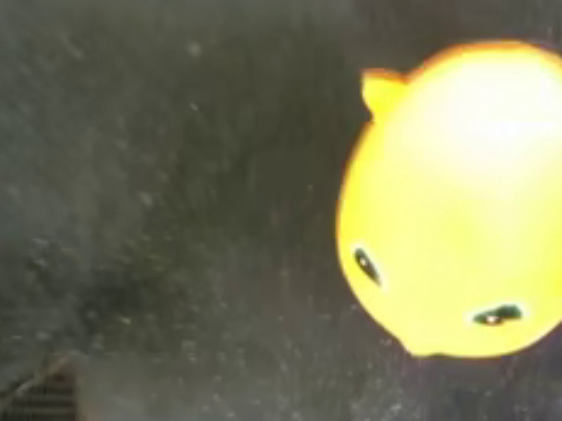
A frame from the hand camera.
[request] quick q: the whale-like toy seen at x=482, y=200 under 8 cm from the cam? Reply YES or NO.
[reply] NO.
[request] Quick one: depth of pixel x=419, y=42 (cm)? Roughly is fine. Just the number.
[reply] 31
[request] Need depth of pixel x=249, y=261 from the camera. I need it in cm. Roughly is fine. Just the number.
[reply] 31
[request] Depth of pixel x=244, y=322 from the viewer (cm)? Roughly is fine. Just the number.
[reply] 31
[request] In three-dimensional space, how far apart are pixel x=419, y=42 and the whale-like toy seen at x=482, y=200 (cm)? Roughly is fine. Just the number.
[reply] 16
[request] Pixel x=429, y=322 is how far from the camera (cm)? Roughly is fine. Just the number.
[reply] 17
